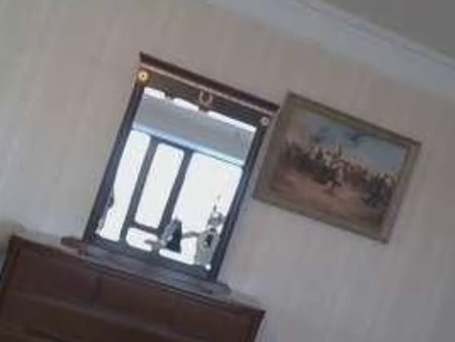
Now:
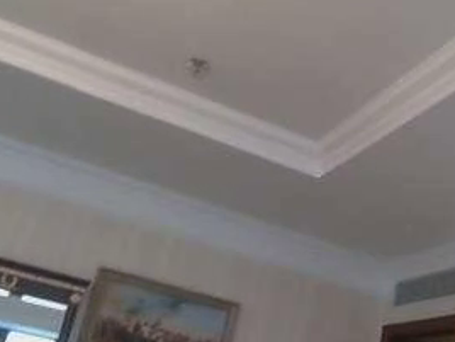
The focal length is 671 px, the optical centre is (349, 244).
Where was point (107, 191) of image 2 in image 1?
[300, 15]
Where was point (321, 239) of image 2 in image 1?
out of view
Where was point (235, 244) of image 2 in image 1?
[421, 80]
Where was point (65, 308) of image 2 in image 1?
[254, 130]
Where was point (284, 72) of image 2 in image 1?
out of view
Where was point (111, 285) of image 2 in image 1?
[297, 111]
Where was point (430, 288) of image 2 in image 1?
out of view
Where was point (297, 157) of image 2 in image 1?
out of view
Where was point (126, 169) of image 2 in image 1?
out of view
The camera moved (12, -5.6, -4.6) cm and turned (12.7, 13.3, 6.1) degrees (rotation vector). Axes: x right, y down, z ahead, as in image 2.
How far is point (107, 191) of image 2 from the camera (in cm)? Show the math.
In image 1: (300, 15)
Lens distortion: small
Without the rotation = (300, 15) rotated by (-12.7, -13.3, -6.1) degrees = (127, 180)
Shift in x = 127 − 107 = 20 px
Pixels from centre = 127 − 349 = -222 px
Depth = (focal length × move right − pixels from centre × move ahead) ÷ shift = (671 × 12 − (-222) × (-4.6)) ÷ 20 = (8052 − 1021.2) ÷ 20 = 7030.8 ÷ 20 = 351.5 cm
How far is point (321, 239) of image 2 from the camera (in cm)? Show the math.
In image 1: out of view, so can't triangulate
Depth ≈ 399.0 cm
